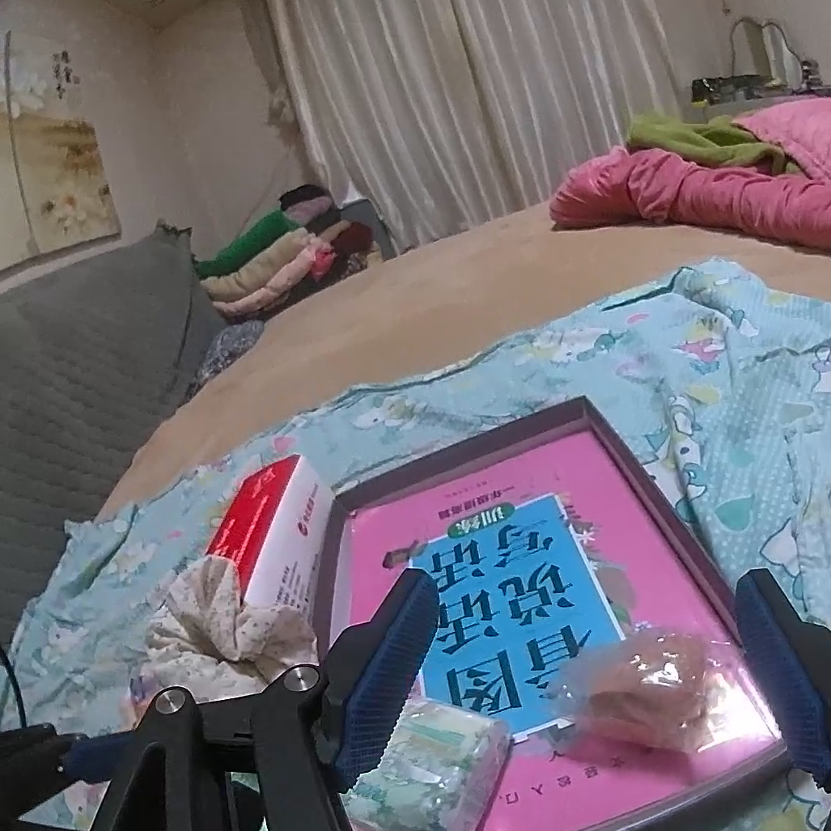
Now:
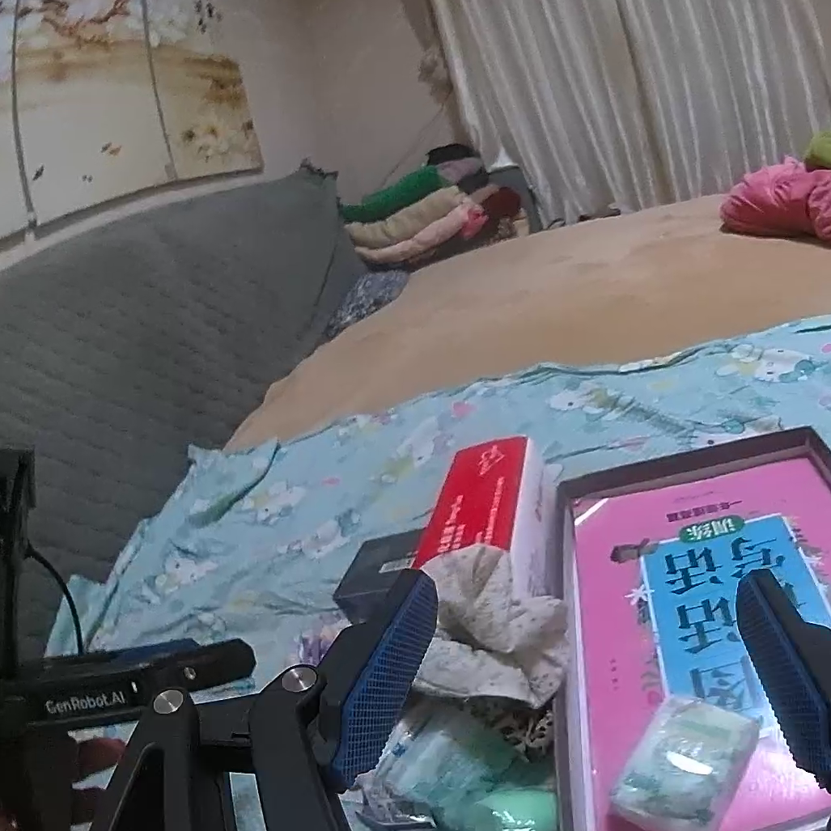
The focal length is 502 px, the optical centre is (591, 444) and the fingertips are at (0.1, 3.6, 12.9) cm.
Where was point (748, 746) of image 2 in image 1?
[489, 751]
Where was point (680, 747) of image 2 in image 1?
[407, 754]
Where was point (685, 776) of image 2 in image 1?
[410, 786]
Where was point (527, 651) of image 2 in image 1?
[264, 660]
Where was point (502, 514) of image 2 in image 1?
[259, 530]
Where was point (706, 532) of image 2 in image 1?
[475, 524]
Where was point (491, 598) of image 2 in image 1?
[218, 607]
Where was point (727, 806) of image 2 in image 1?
[481, 819]
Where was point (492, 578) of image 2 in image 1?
[219, 588]
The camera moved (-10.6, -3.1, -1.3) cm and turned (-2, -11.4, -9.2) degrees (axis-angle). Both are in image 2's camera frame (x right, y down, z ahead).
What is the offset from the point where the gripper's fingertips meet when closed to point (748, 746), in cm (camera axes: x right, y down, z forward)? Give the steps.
In image 1: (489, 751)
Lens distortion: too large to triangulate
Depth ≈ 20.7 cm
Right of the camera ≈ 7.8 cm
Down from the camera ≈ 15.0 cm
Offset = (right, down, depth) - fingertips = (7.8, 15.0, 20.7) - (0.1, 3.6, 12.9) = (7.7, 11.4, 7.8) cm
Between the fingers? no
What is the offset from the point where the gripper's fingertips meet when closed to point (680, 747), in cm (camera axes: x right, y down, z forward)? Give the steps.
In image 1: (407, 754)
Lens distortion: too large to triangulate
Depth ≈ 21.0 cm
Right of the camera ≈ 4.3 cm
Down from the camera ≈ 14.8 cm
Offset = (right, down, depth) - fingertips = (4.3, 14.8, 21.0) - (0.1, 3.6, 12.9) = (4.2, 11.2, 8.1) cm
Between the fingers? no
